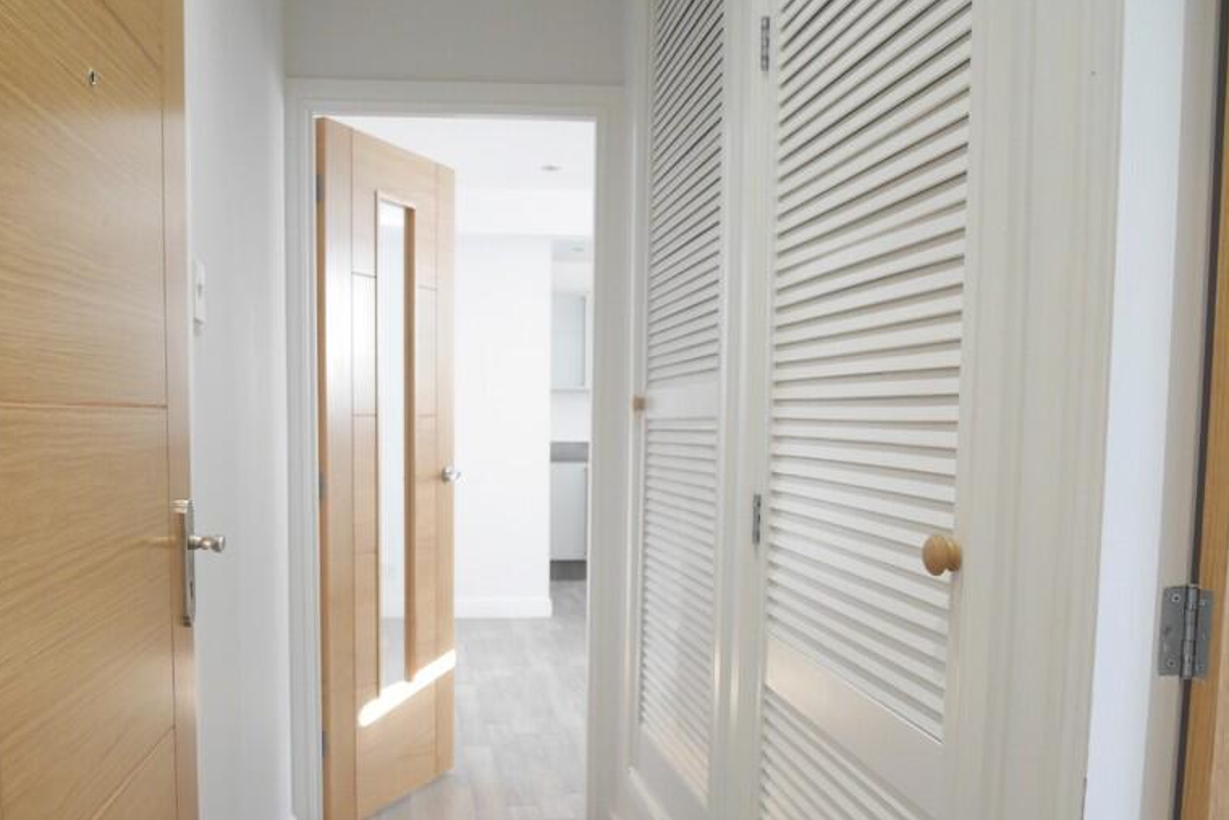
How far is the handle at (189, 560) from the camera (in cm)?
141.1
